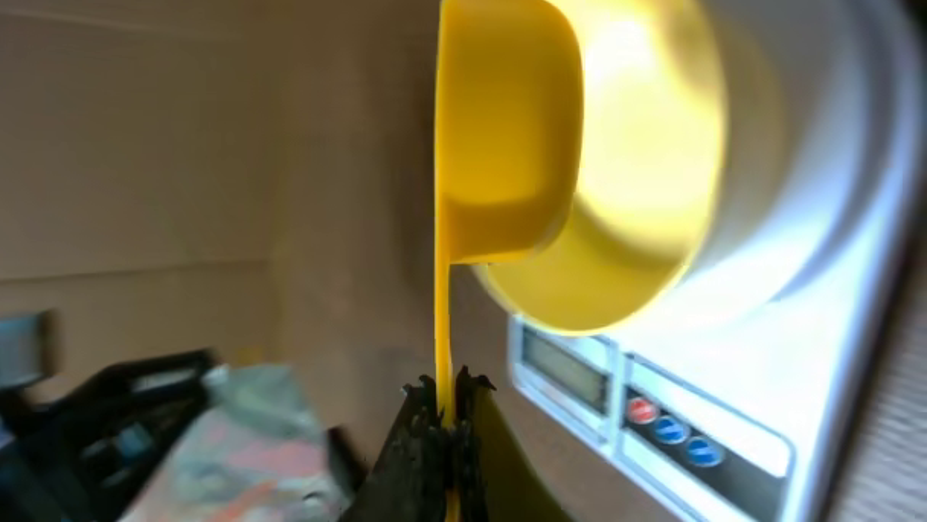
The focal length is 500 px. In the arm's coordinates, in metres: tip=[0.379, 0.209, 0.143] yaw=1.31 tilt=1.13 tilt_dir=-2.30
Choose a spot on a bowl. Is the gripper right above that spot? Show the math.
Bowl: pixel (645, 171)
Going straight down, the gripper lands at: (789, 357)
Offset right in the picture ≈ -0.038 m
Offset up in the picture ≈ 0.060 m
Picture right, in the arm's axes = (cos(yaw), sin(yaw)) = (cos(1.31), sin(1.31)) = (0.258, 0.966)
Picture up, in the arm's axes = (-sin(yaw), cos(yaw)) = (-0.966, 0.258)
Move = offset right * picture right + offset up * picture up = -0.038 * (0.258, 0.966) + 0.060 * (-0.966, 0.258) = (-0.068, -0.021) m
Target = tip + move = (0.379, 0.209) + (-0.068, -0.021) = (0.311, 0.188) m
Length of the move = sqrt((-0.068)^2 + (-0.021)^2) = 0.071 m
Lined up (within 0.02 m)? 0.071 >= 0.02, so no
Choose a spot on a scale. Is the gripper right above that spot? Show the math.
Scale: pixel (834, 324)
Going straight down, the gripper lands at: (789, 357)
Offset right in the picture ≈ 0.011 m
Offset up in the picture ≈ 0.012 m
Picture right, in the arm's axes = (cos(yaw), sin(yaw)) = (cos(1.31), sin(1.31)) = (0.258, 0.966)
Picture up, in the arm's axes = (-sin(yaw), cos(yaw)) = (-0.966, 0.258)
Move = offset right * picture right + offset up * picture up = 0.011 * (0.258, 0.966) + 0.012 * (-0.966, 0.258) = (-0.009, 0.014) m
Target = tip + move = (0.379, 0.209) + (-0.009, 0.014) = (0.370, 0.223) m
Length of the move = sqrt((-0.009)^2 + 0.014^2) = 0.017 m
Lined up (within 0.02 m)? 0.017 < 0.02, so yes
